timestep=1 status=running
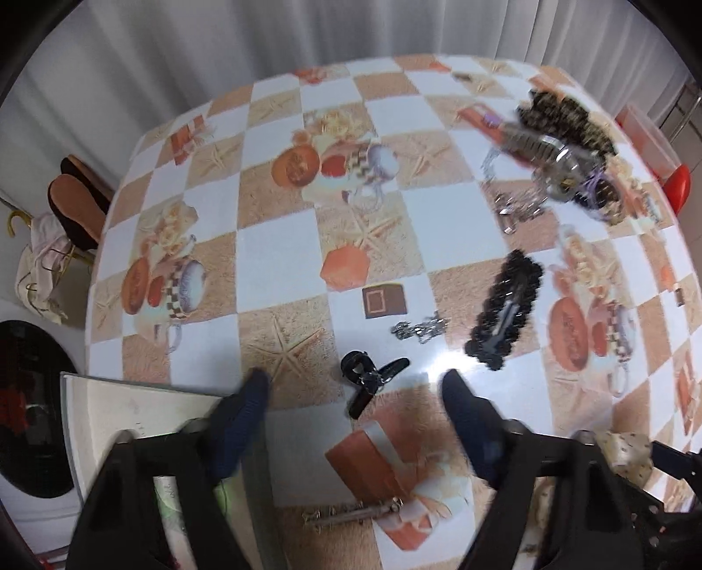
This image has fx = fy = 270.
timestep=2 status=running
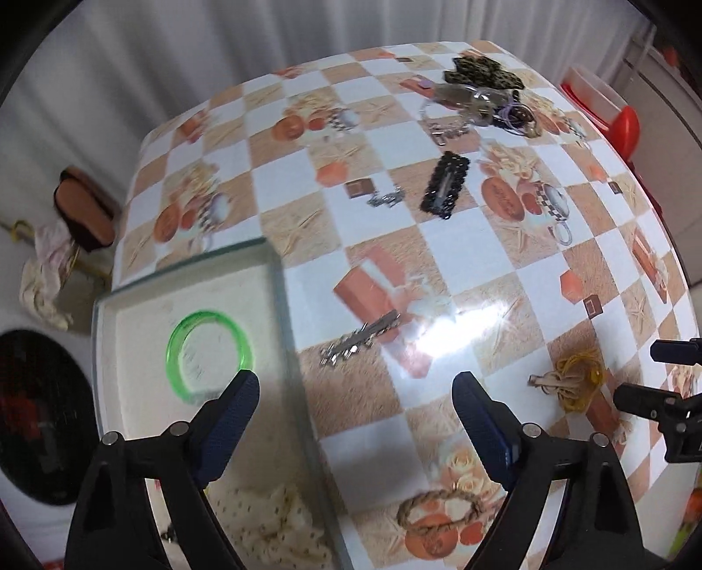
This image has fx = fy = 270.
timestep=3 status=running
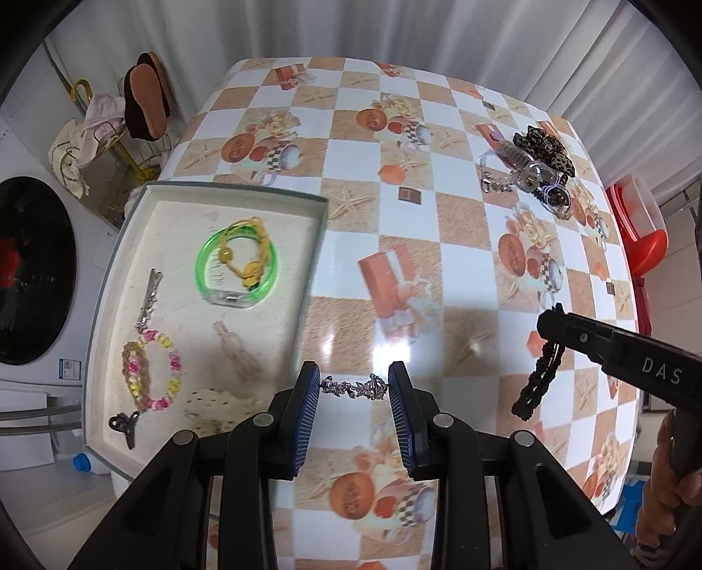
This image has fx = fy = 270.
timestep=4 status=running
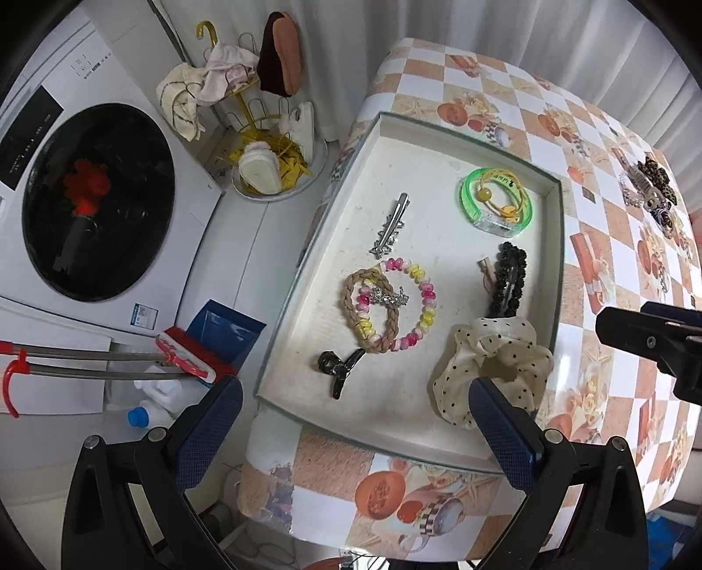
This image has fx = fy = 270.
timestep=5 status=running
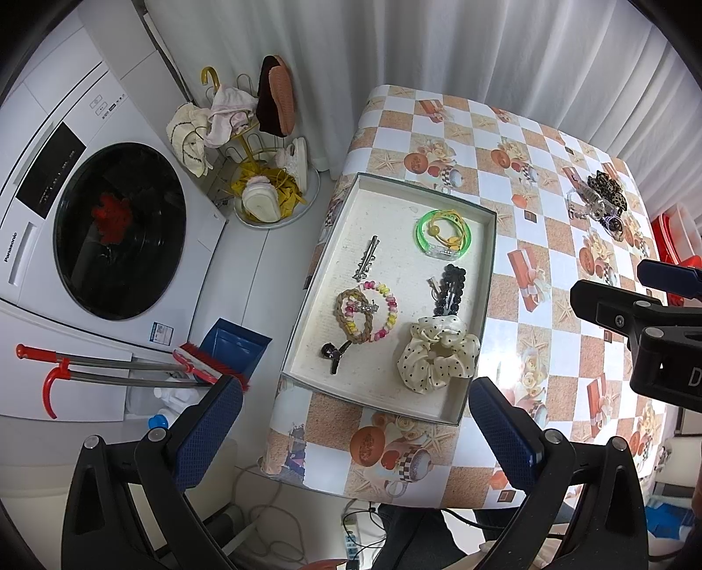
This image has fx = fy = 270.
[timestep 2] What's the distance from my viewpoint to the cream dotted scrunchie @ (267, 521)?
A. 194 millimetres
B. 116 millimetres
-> B. 116 millimetres
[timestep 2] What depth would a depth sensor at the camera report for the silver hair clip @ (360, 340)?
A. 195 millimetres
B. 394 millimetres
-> A. 195 millimetres
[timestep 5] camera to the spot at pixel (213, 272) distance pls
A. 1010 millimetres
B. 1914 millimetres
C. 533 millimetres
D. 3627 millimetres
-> A. 1010 millimetres
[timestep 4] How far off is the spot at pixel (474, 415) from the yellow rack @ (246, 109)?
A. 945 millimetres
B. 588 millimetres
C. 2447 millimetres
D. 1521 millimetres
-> A. 945 millimetres
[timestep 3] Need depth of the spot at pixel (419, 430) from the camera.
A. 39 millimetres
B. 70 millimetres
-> B. 70 millimetres
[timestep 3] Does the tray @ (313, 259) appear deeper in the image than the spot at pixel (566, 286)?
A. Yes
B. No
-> B. No
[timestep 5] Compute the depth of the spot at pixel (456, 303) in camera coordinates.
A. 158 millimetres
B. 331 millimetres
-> B. 331 millimetres
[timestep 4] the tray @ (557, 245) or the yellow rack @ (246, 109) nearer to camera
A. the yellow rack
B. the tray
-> B. the tray
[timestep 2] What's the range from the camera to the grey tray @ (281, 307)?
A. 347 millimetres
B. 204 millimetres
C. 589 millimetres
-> B. 204 millimetres
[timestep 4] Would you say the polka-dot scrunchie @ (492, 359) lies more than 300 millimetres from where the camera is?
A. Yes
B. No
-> B. No
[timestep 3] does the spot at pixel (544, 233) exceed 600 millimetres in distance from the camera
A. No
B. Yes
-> A. No
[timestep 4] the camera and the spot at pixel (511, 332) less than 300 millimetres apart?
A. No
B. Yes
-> B. Yes
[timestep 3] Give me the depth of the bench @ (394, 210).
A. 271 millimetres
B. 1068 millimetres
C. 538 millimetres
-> A. 271 millimetres
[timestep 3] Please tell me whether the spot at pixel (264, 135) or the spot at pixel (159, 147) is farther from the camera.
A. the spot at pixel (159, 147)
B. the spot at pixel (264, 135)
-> A. the spot at pixel (159, 147)
